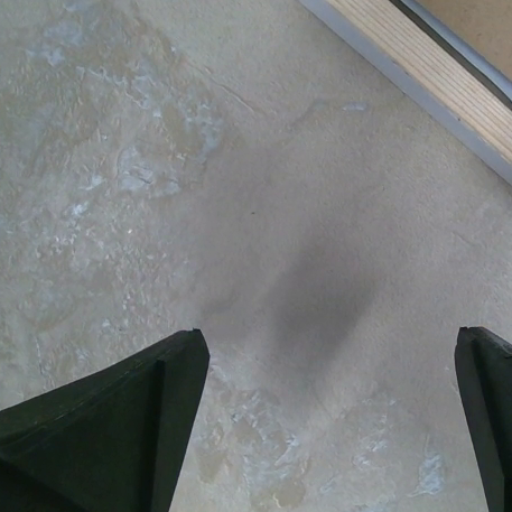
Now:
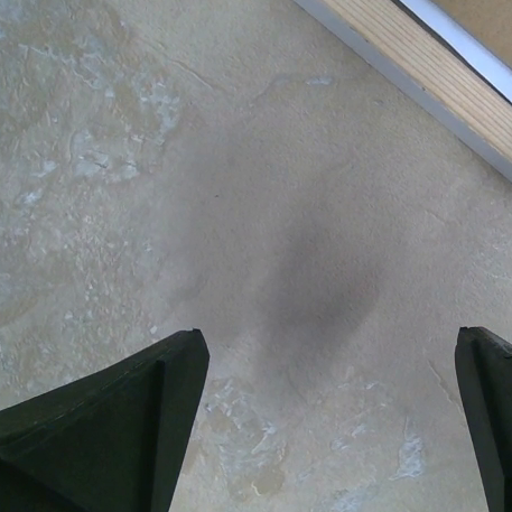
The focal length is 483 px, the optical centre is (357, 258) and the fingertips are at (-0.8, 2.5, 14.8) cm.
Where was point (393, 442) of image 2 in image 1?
[413, 459]
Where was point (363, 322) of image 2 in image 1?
[388, 339]
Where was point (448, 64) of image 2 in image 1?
[484, 98]
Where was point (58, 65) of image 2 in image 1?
[111, 86]
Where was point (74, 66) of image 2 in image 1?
[126, 87]
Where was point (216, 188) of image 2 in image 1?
[253, 206]
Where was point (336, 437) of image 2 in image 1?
[358, 452]
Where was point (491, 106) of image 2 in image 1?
out of view
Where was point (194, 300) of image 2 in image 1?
[226, 313]
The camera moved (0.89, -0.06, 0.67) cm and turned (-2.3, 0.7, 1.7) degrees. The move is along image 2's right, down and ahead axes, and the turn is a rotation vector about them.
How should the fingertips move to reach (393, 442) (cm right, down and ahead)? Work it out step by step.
In image 1: (413, 459)
Lens distortion: small
Without the rotation = (413, 459) rotated by (2.3, -0.7, -1.7) degrees = (412, 435)
Parallax in x = 412 - 393 = 19 px
Pixels from centre = 412 - 357 = 55 px
Depth = (focal length × move right - pixels from centre × move ahead) / parallax = (483 × 0.89 - 55 × 0.67) / 19 = (429.87 - 36.85) / 19 = 393.02 / 19 = 20.7 cm
Right of the camera = (x - centre x) × depth / focal length = (393 - 357) × 20.7 / 483 = 1.5 cm
Down from the camera = (y - centre y) × depth / focal length = (442 - 258) × 20.7 / 483 = 7.9 cm
From the fingertips = (right, down, depth) - fingertips = (1.5, 7.9, 20.7) - (-0.8, 2.5, 14.8) = (2.3, 5.4, 5.9) cm
Between the fingers? no
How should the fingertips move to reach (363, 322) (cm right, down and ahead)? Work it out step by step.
In image 1: (388, 339)
Lens distortion: small
Without the rotation = (388, 339) rotated by (2.3, -0.7, -1.7) degrees = (384, 318)
Parallax in x = 384 - 363 = 21 px
Pixels from centre = 384 - 357 = 27 px
Depth = (focal length × move right - pixels from centre × move ahead) / parallax = (483 × 0.89 - 27 × 0.67) / 21 = (429.87 - 18.09) / 21 = 411.78 / 21 = 19.6 cm
Right of the camera = (x - centre x) × depth / focal length = (363 - 357) × 19.6 / 483 = 0.2 cm
Down from the camera = (y - centre y) × depth / focal length = (322 - 258) × 19.6 / 483 = 2.6 cm
From the fingertips = (right, down, depth) - fingertips = (0.2, 2.6, 19.6) - (-0.8, 2.5, 14.8) = (1.0, 0.1, 4.8) cm
Between the fingers? no
